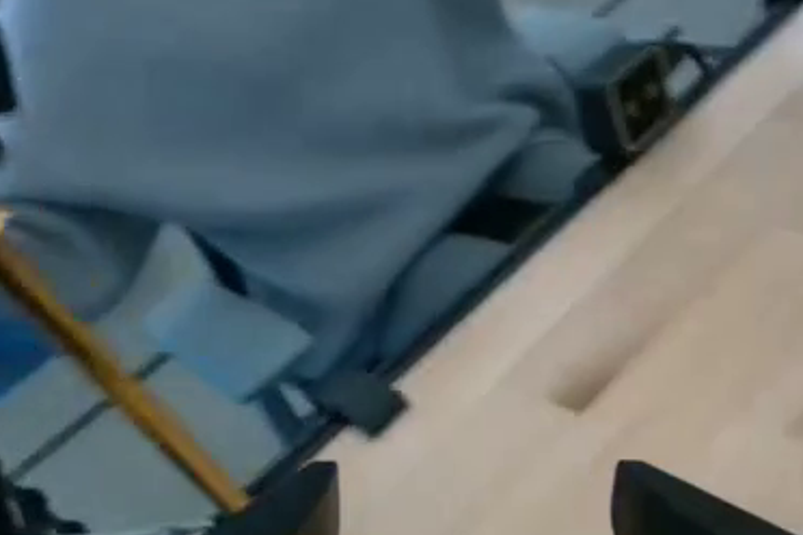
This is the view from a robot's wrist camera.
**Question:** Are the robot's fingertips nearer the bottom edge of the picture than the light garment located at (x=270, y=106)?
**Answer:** Yes.

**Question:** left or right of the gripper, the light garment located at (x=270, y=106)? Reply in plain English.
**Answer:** The light garment located at (x=270, y=106) is positioned to the gripper's left.

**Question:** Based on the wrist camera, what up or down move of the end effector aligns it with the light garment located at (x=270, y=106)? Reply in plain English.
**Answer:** In the wrist camera image, the vertical offset of the light garment located at (x=270, y=106) from the gripper's pointing line is 56 millimeters up.

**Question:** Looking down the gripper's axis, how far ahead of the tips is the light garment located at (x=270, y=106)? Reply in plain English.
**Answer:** In the gripper's forward direction, the gap from the tips to the light garment located at (x=270, y=106) measures 346 millimeters.

